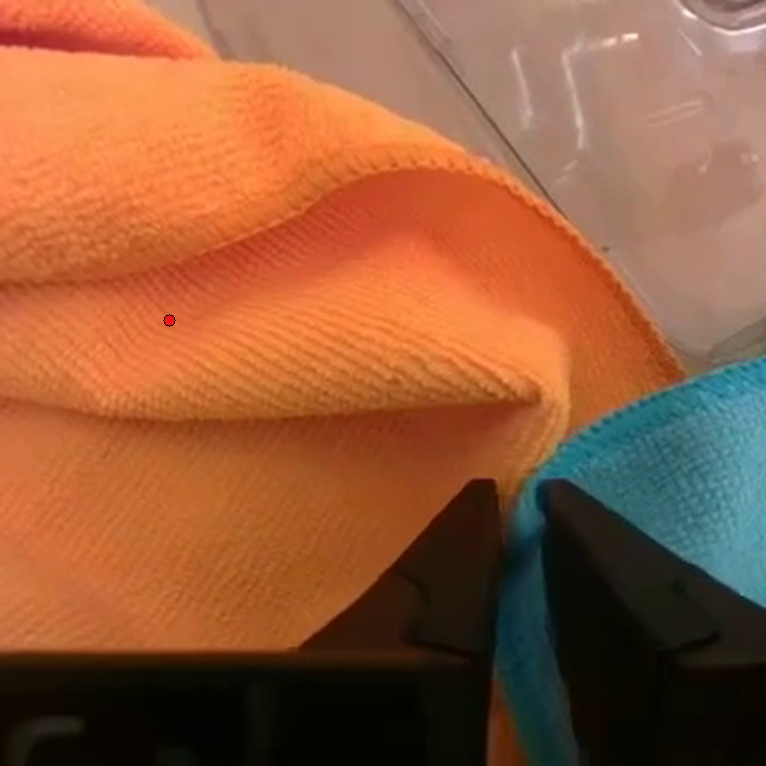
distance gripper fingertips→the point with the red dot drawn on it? Around 0.068 m, I'd say.
